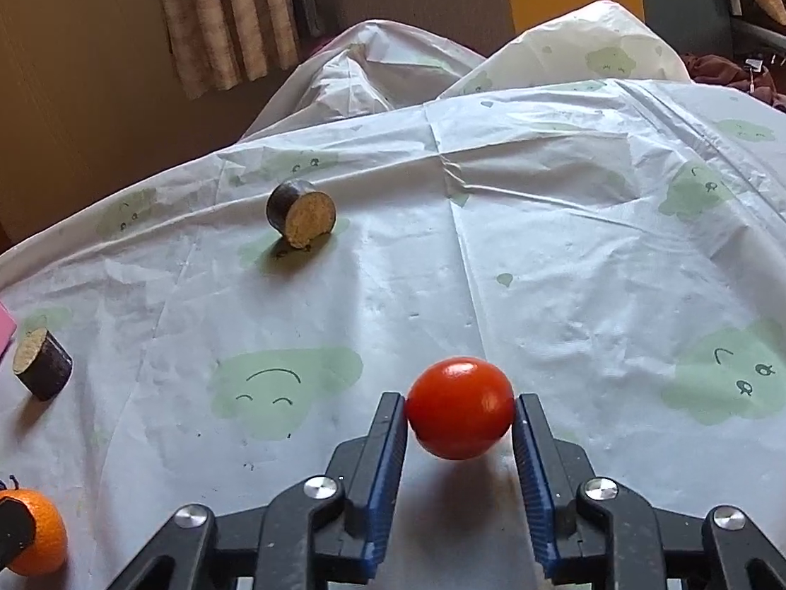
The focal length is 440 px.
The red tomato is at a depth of 0.111 meters.
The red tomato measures 0.030 meters across.
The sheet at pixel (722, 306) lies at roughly 0.162 meters from the camera.
